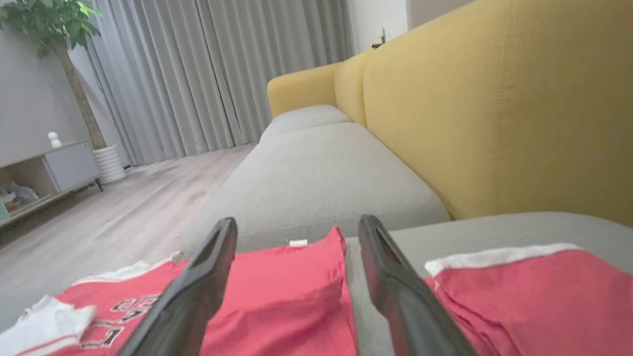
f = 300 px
What's the camera depth reading for the spot at pixel column 615, row 139 (mm)?
492 mm.
which one closer to camera, the jersey at pixel column 275, row 305 or the spot at pixel column 96, row 92?
The jersey at pixel column 275, row 305.
Does the spot at pixel column 592, row 248 or the spot at pixel column 267, row 9 sit farther from the camera?
The spot at pixel column 267, row 9.
